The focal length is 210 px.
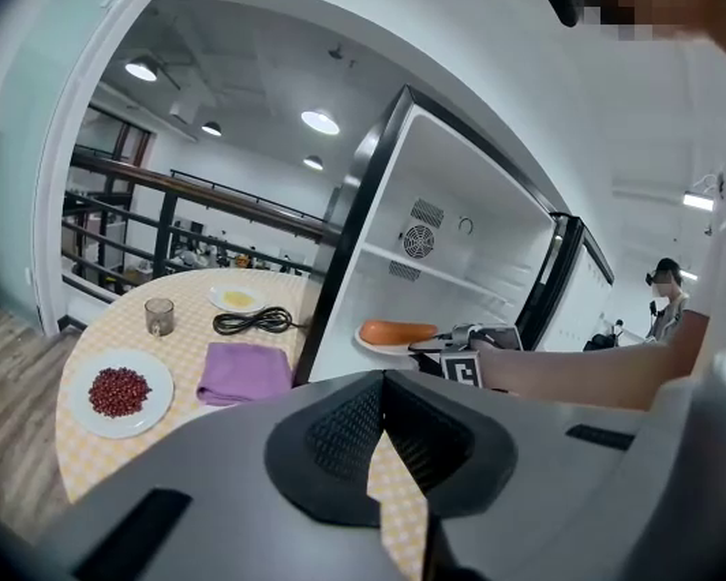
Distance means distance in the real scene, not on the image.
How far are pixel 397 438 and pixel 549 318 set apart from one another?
41.2cm

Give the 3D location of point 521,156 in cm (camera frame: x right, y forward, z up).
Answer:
(124.2, 114.2, 105.2)

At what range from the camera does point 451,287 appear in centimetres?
53.8

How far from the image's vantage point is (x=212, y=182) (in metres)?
4.011

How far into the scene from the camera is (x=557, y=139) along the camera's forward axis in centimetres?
105.5

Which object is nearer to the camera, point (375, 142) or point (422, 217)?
point (375, 142)

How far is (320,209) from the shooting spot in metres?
4.847

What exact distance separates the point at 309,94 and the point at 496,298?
3.662 metres

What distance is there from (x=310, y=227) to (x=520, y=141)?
5.178 ft

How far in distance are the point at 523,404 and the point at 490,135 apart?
5.924 feet

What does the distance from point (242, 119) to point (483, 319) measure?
526.3 cm

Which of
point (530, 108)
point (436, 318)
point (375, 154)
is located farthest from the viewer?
point (530, 108)

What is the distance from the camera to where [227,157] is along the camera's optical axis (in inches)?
149.89

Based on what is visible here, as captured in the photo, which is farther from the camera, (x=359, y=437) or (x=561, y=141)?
(x=561, y=141)

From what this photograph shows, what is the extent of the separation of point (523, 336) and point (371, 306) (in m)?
0.344

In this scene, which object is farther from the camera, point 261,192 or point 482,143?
point 261,192

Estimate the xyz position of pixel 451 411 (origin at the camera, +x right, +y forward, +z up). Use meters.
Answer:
(0.031, 0.067, -0.045)

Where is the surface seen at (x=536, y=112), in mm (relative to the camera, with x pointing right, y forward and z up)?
(1338, 924, 1384)

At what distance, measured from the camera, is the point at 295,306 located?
0.589 metres

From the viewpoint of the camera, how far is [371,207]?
0.226 m

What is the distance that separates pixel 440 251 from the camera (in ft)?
1.597

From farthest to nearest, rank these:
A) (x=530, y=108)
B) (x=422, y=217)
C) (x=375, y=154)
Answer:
(x=530, y=108) → (x=422, y=217) → (x=375, y=154)

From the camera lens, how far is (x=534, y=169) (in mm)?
1206
